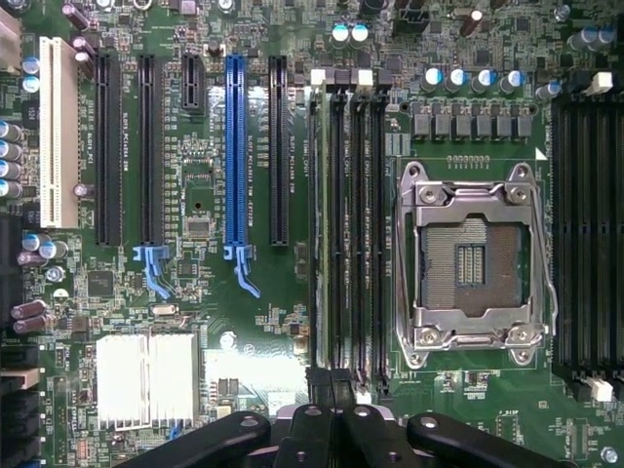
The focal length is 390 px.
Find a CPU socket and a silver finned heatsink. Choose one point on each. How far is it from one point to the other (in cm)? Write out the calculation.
CPU socket: pixel (475, 257), depth ≈ 19.3 cm
Silver finned heatsink: pixel (146, 381), depth ≈ 17.9 cm
Offset in the image plane ≈ 17.0 cm
Depth offset = 19.3 − 17.9 = 1.4 cm
Straight-line distance = √(offset in the image plane² + depth offset²) = √(17.0² + 1.4²) = 17.1 cm
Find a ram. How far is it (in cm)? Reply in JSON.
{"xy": [325, 224], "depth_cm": 19.1}
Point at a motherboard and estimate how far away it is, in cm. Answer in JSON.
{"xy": [244, 331], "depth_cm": 19.0}
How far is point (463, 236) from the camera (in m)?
0.193
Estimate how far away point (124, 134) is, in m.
0.188
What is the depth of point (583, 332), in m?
0.195
